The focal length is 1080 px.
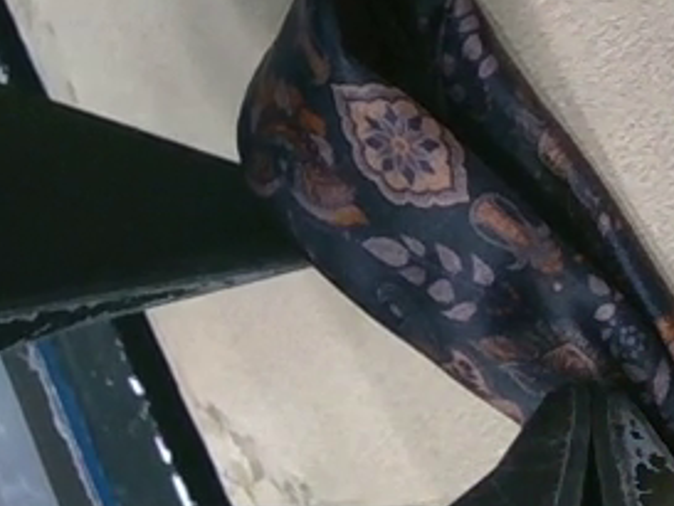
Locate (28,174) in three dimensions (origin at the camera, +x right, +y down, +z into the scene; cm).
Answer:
(-4.6, -1.3, 18.2)

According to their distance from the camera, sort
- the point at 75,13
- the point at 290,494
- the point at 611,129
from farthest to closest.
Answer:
the point at 75,13, the point at 290,494, the point at 611,129

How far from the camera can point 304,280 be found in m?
0.231

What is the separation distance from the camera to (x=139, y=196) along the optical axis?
0.183 m

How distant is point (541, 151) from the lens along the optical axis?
5.78 inches

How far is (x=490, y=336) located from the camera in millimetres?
151

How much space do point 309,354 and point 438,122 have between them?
0.316 ft

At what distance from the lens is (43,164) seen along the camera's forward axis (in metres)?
0.184

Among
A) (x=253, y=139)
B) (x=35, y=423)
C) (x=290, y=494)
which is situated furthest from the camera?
(x=35, y=423)

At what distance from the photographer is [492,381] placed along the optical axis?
0.154m

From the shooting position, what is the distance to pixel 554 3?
0.469ft

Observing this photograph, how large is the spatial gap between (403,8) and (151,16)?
11.7 cm

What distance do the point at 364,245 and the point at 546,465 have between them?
5.5 cm

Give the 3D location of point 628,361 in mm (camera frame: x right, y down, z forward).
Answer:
(38, 15, 139)

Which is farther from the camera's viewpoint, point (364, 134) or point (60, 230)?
point (60, 230)

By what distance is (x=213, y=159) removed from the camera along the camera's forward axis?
193mm

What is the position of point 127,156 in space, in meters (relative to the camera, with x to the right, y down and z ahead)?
(-0.033, -0.016, 0.189)

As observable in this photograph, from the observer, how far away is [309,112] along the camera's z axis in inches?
6.20

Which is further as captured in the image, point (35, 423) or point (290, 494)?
point (35, 423)

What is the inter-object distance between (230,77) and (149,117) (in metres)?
0.051

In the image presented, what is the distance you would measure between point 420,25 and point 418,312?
0.042 metres

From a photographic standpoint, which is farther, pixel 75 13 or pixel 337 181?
pixel 75 13

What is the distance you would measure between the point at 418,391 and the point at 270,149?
0.063 meters
